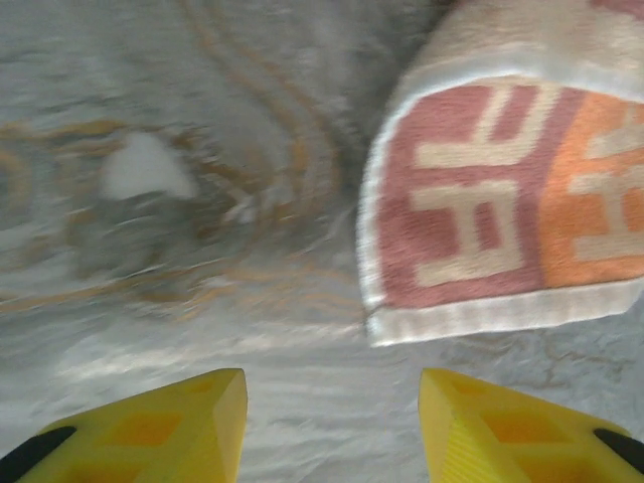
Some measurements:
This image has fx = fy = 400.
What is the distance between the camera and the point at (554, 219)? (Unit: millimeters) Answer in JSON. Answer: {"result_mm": 141}
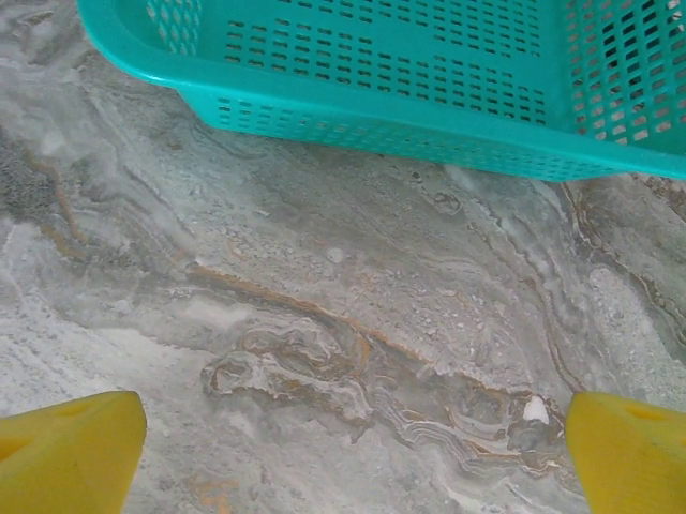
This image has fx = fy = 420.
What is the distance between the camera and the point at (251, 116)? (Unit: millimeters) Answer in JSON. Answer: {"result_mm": 231}
